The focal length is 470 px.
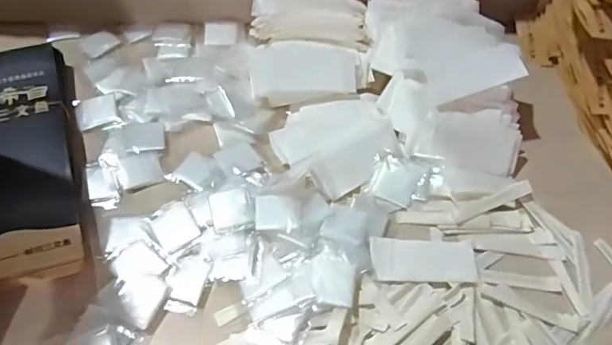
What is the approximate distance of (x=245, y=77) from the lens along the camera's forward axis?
1.771ft

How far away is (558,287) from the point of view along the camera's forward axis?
43.4 cm

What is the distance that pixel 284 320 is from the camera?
398 millimetres

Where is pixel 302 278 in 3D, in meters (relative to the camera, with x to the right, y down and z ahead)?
(-0.003, 0.093, 0.411)

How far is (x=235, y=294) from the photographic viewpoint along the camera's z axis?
1.350 ft

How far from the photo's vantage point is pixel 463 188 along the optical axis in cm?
47.9

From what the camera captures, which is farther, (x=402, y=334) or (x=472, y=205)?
(x=472, y=205)

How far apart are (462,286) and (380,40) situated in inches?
10.89

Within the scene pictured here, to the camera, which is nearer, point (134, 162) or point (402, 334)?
point (402, 334)

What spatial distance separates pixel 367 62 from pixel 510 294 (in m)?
0.29

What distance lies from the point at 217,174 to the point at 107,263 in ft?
0.44

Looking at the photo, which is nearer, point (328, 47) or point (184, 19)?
point (328, 47)

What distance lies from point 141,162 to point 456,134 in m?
0.33

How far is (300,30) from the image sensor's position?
1.816 feet

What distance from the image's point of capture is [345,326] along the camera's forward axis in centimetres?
39.4

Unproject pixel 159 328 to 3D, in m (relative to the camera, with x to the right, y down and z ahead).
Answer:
(-0.124, 0.132, 0.395)

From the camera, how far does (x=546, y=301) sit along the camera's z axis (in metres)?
0.43

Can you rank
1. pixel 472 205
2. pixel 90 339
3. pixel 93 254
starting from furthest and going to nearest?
pixel 472 205 → pixel 93 254 → pixel 90 339

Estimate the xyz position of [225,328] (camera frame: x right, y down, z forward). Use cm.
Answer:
(-6.8, 13.3, 39.8)

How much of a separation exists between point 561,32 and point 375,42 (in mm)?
244

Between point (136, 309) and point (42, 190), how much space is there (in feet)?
0.46

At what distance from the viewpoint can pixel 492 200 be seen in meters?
0.48

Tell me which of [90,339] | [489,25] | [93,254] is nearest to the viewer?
[90,339]
